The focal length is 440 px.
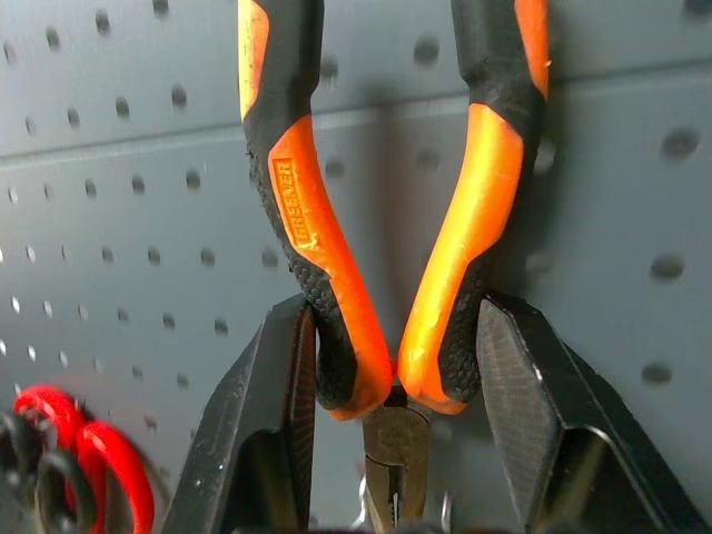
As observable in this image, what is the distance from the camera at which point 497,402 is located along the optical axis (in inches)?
3.30

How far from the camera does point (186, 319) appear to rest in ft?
0.480

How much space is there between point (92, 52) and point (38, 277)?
0.315ft

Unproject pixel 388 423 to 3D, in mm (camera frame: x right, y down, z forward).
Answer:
(9, 35, 100)

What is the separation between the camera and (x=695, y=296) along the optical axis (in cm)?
8.9

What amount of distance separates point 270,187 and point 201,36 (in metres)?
0.063

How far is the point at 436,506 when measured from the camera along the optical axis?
4.86 inches

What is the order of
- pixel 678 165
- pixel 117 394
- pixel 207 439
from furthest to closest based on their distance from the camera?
pixel 117 394, pixel 678 165, pixel 207 439

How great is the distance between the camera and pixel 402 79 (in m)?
0.098

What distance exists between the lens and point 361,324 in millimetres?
87

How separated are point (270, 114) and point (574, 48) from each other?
5.9 cm

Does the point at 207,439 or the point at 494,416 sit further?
the point at 494,416

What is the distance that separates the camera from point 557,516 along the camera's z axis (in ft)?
0.221

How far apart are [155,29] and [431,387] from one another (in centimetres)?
11.9

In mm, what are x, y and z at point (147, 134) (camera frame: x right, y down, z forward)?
(-61, -41, 132)

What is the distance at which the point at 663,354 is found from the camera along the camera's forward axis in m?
0.094

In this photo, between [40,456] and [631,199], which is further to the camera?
[40,456]

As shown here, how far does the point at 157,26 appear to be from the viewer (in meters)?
0.120

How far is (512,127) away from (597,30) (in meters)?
0.028

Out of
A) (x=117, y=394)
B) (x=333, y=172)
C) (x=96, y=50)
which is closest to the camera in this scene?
(x=333, y=172)

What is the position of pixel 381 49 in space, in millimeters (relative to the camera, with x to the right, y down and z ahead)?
(7, -49, 98)

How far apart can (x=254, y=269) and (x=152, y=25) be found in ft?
0.241
